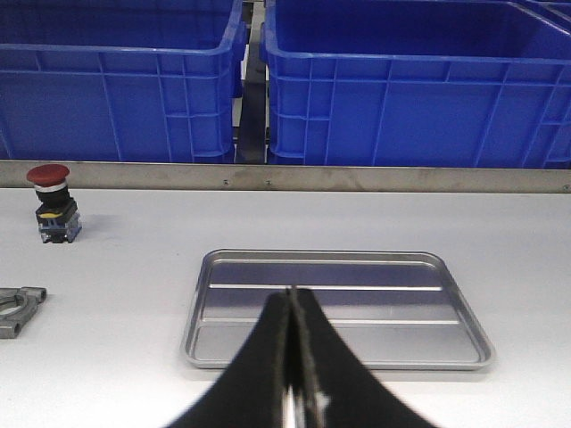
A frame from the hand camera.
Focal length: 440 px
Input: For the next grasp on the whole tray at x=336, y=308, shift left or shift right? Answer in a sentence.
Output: The whole tray at x=336, y=308 lies to the gripper's right.
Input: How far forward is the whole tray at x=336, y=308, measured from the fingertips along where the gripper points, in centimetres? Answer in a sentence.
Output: Projected onto the approach axis, the distance from the fingertips to the whole tray at x=336, y=308 comes to 22.8 cm.
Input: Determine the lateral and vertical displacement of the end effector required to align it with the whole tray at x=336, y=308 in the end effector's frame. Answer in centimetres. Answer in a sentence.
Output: To line the gripper up with the whole tray at x=336, y=308 in its own frame, it should move 4.2 cm to the right and 14.8 cm down.
